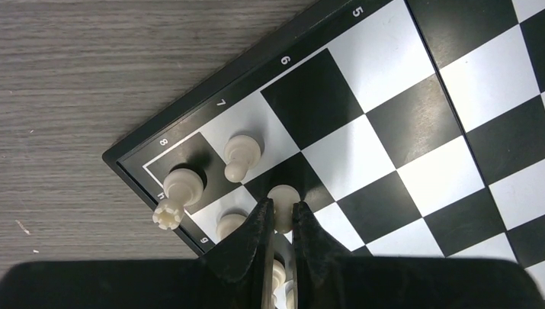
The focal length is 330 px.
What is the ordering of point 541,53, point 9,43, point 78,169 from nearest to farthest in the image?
point 541,53 → point 9,43 → point 78,169

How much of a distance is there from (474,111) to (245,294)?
125mm

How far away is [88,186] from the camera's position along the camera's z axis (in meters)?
0.18

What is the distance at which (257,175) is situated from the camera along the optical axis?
151 mm

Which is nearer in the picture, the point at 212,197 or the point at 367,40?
the point at 367,40

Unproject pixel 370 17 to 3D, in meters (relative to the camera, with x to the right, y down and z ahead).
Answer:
(0.036, -0.051, 0.121)

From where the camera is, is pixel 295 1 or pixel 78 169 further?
pixel 78 169

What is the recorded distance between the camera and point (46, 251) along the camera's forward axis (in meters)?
0.20

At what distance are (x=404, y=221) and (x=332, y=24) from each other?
0.324ft

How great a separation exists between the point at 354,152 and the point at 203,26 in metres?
0.08

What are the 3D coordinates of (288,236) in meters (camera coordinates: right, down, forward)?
(0.008, 0.042, 0.166)

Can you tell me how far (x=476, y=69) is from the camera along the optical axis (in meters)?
0.13

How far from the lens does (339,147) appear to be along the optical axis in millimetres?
144

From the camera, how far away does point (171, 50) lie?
14.5 cm

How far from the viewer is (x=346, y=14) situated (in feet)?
0.40

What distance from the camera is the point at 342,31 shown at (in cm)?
12.4

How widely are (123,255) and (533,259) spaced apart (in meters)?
0.23

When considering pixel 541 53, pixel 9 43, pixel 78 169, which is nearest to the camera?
pixel 541 53

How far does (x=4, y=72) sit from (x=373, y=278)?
7.22 inches

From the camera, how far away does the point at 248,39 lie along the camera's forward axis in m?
0.14

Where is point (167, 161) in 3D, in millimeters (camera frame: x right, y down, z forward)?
(-47, 3, 150)
